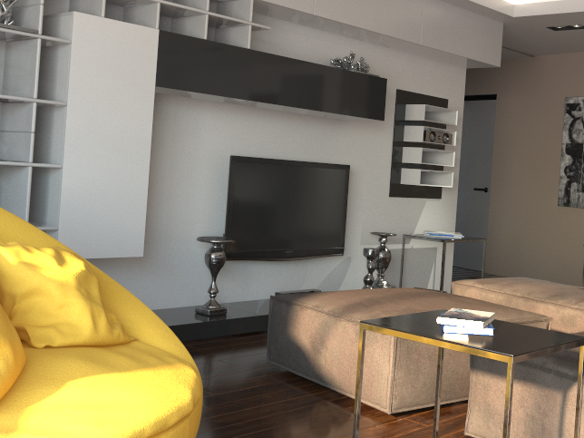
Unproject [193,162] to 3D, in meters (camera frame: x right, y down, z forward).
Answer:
(-0.62, -0.37, 5.36)

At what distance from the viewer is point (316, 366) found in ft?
12.7

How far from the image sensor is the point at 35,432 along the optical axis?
2011 mm

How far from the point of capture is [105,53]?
4.47 metres

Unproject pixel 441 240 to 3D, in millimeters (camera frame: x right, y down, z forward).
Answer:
(1198, 182, 6402)

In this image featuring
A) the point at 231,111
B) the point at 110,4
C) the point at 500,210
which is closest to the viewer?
the point at 110,4

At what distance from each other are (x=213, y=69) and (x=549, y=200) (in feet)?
15.4

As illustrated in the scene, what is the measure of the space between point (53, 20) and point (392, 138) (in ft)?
9.75

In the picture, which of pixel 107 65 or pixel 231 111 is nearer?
pixel 107 65

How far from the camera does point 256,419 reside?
11.3 ft

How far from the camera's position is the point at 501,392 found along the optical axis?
2.99 meters

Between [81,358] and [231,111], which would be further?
[231,111]

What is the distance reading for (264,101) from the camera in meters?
5.20

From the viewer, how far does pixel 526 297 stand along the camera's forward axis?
464cm

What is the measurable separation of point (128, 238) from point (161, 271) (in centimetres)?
66

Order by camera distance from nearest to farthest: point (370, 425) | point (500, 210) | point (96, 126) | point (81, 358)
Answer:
point (81, 358) < point (370, 425) < point (96, 126) < point (500, 210)

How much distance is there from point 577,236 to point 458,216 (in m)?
1.86

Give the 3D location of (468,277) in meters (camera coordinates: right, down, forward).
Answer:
(1.92, 0.65, 8.62)

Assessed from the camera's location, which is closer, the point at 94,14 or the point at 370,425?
the point at 370,425

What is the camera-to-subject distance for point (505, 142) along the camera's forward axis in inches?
348

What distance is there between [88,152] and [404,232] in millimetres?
3122

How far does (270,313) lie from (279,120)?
1.93 m

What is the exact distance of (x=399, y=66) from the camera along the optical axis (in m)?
6.58
